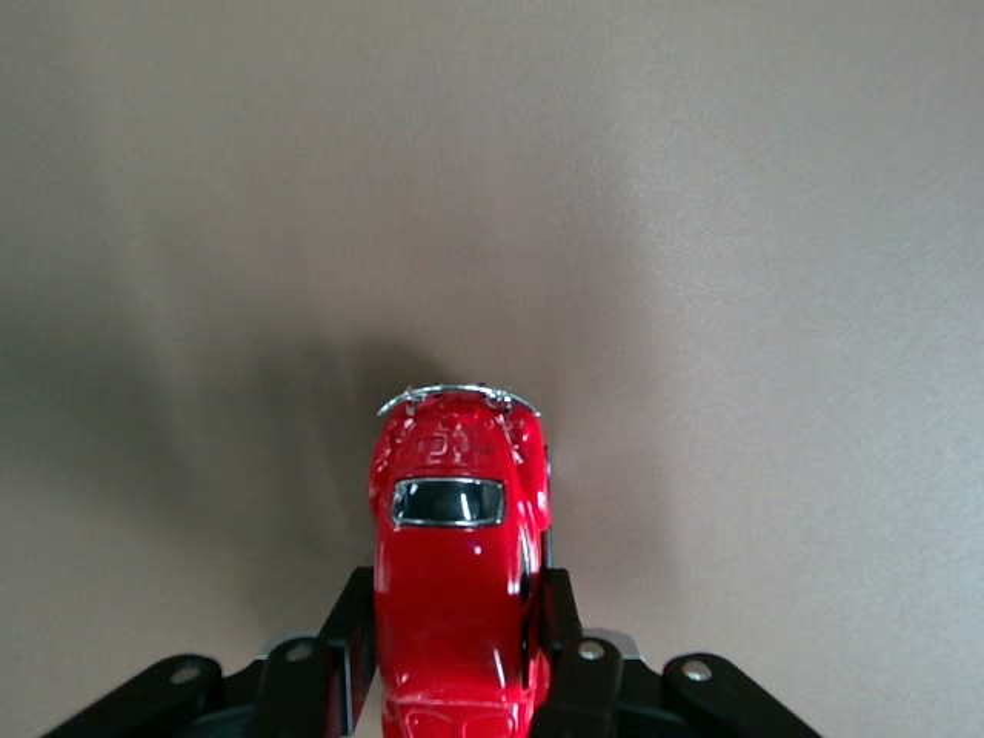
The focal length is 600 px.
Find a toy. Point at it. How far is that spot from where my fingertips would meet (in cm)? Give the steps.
Where the fingertips would meet: pixel (459, 600), depth ≈ 16.4 cm
Toy: pixel (455, 508), depth ≈ 12.8 cm
Forward = object depth - fingertip depth = 12.8 - 16.4 = -3.6 cm
Right of the fingertips ≈ 0.2 cm
Down from the fingertips ≈ -3.4 cm
Total distance = √(forward² + right² + down²) = √((-3.6)² + 0.2² + (-3.4)²) = 5.0 cm
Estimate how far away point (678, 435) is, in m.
0.153
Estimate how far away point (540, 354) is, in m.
0.153
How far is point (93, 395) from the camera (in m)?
0.168
